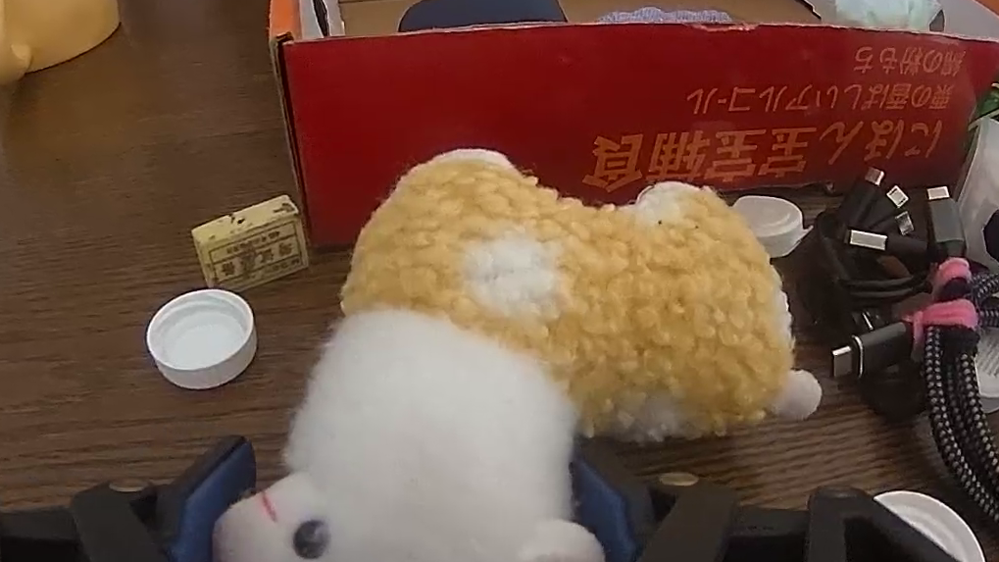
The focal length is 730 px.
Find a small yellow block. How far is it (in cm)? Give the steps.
Location: (254, 245)
Opposite edges: (200, 263), (302, 229)
Size in the image = sqrt((302 - 200)^2 + (263 - 229)^2) = 108 px
True size ≈ 3.2 cm
Depth = focal length * true size / size in the image = 730 * 3.2 / 108 = 21.6 cm
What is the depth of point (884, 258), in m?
0.183
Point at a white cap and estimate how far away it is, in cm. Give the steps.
Location: (200, 333)
Opposite edges: (151, 356), (254, 321)
Size in the image = sqrt((254 - 151)^2 + (356 - 321)^2) = 109 px
True size ≈ 3.0 cm
Depth = focal length * true size / size in the image = 730 * 3.0 / 109 = 20.1 cm
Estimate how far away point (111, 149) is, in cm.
29.1
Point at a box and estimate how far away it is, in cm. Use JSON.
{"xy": [766, 99], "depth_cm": 20.7}
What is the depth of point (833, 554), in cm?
7.3
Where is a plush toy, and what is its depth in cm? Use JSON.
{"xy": [510, 316], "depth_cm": 13.5}
